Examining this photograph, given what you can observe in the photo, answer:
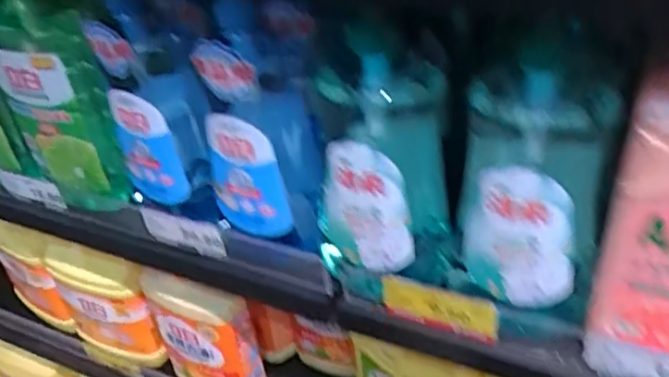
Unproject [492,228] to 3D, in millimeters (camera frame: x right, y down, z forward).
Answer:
(114, 29, 442)

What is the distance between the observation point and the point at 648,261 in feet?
1.307

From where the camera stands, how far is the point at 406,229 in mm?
498

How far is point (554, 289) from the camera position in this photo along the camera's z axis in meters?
0.459

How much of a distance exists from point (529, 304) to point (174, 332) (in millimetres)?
442

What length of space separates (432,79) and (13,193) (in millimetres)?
496

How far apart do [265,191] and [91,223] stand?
23.3 centimetres

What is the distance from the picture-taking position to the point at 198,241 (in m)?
0.587

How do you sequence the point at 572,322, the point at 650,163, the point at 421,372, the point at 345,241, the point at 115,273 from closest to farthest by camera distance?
1. the point at 650,163
2. the point at 572,322
3. the point at 345,241
4. the point at 421,372
5. the point at 115,273

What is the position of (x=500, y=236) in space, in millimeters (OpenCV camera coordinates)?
(119, 34, 443)

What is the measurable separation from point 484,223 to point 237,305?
0.344 metres

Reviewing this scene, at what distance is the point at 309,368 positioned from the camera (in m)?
0.829

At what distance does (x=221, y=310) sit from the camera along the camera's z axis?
2.285ft

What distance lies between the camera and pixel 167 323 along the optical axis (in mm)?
737

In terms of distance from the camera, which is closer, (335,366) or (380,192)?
(380,192)

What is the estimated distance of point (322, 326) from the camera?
30.11 inches

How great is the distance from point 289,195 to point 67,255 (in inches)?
14.49

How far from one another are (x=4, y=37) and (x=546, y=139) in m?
0.490

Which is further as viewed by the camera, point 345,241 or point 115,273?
point 115,273

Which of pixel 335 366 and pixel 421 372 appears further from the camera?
pixel 335 366

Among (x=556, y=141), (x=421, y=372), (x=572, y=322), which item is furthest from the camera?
(x=421, y=372)

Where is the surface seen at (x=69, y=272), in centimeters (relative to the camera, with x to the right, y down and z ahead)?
(-33.3, 10.5, 77.5)

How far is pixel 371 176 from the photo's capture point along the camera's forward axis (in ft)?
1.517
